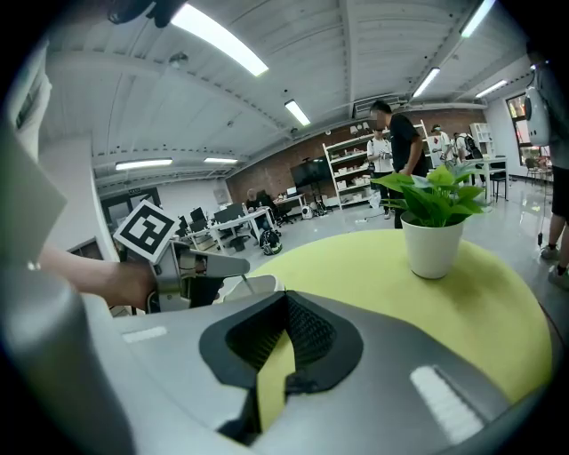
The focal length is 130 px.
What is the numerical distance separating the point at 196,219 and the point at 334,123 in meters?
4.755

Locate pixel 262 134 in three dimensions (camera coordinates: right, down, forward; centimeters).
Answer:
(-68.8, -267.7, 347.8)

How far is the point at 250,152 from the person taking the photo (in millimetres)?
4481

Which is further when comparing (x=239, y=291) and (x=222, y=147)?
(x=222, y=147)

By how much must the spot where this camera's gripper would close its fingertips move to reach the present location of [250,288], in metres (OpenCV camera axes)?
(-0.052, 0.052, 0.100)

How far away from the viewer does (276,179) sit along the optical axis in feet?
15.668

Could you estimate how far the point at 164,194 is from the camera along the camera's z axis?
351.8cm

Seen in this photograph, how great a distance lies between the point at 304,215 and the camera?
13.202 feet

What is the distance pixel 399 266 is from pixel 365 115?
15.092ft

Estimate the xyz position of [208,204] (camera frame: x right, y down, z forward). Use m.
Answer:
(-3.039, -0.806, 4.793)

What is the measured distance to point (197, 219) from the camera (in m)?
2.926

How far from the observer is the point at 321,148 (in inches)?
147.95

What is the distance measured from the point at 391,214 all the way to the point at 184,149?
16.173ft

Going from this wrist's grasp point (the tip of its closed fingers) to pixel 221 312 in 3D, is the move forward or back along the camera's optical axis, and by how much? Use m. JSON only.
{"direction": "back", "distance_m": 0.042}

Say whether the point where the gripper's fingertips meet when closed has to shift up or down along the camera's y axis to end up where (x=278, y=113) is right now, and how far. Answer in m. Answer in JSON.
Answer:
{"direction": "up", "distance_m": 2.723}

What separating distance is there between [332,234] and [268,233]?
44.48 inches

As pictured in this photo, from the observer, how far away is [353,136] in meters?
3.144

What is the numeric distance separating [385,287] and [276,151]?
5.076 m

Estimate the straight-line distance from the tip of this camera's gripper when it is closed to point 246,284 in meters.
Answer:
0.128

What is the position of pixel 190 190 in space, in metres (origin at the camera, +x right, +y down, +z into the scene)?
(-3.528, -1.288, 4.269)

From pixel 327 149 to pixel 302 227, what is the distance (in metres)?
2.289

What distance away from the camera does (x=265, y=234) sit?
2.259 metres

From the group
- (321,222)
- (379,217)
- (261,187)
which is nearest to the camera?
(379,217)

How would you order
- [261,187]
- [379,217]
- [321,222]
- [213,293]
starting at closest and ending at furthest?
[213,293] → [379,217] → [321,222] → [261,187]

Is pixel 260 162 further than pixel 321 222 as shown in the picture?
Yes

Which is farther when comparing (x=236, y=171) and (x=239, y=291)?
(x=236, y=171)

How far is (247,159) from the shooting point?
4711 millimetres
